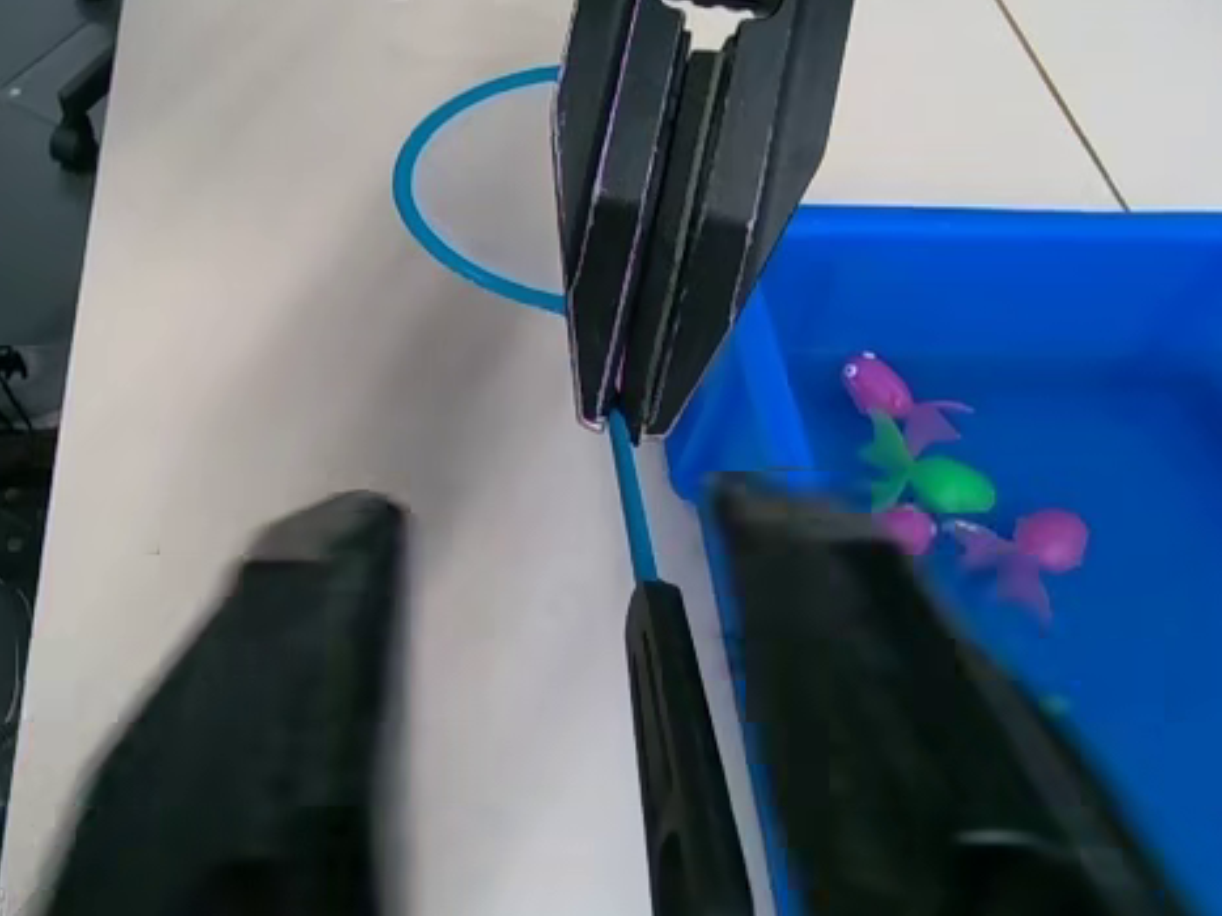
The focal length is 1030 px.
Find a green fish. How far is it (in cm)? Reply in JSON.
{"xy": [951, 488], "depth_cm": 28.3}
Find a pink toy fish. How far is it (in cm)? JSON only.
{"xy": [875, 388], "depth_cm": 29.4}
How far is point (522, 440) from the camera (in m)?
0.305
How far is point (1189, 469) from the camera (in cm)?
30.9
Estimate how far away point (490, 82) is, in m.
0.391
